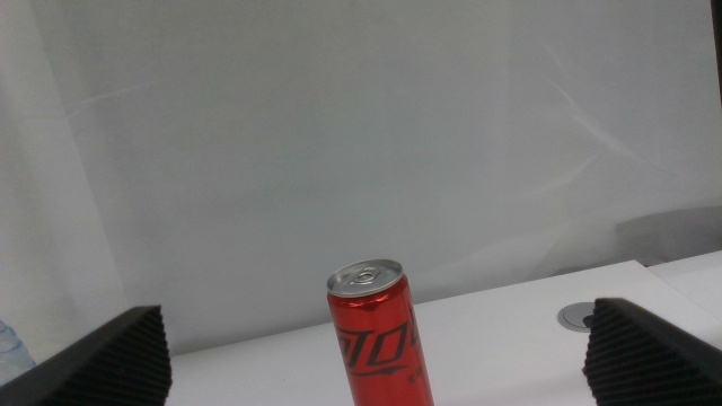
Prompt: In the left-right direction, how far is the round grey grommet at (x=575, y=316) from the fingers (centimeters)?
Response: 20.5 cm right

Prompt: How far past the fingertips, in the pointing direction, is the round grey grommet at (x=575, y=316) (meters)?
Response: 0.338 m

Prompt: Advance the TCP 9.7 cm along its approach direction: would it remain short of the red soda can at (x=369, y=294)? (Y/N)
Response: Y

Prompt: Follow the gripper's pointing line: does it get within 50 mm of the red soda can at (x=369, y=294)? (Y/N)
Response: N

